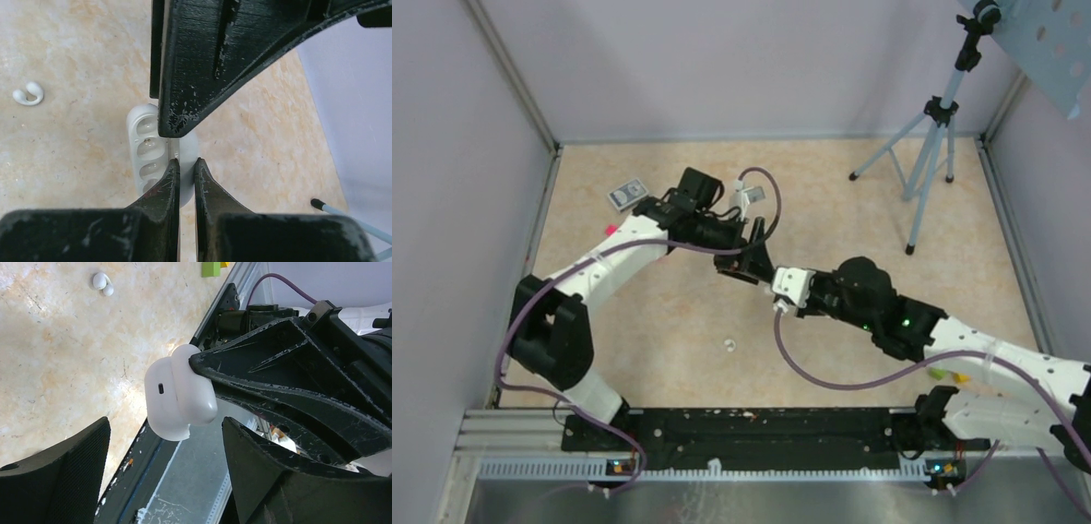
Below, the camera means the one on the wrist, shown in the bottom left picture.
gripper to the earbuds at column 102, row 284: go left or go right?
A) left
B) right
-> A) left
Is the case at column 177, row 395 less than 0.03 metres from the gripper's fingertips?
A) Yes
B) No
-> A) Yes
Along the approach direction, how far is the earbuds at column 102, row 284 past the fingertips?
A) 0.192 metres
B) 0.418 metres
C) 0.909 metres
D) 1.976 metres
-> A) 0.192 metres
